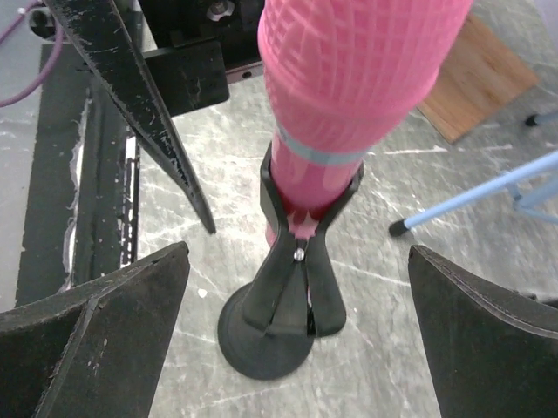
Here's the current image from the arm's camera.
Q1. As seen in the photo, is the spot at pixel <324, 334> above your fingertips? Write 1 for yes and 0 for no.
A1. 0

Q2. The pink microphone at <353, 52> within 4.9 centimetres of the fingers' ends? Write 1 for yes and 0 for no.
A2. 0

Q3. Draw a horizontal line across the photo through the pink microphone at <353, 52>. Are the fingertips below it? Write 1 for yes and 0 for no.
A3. 1

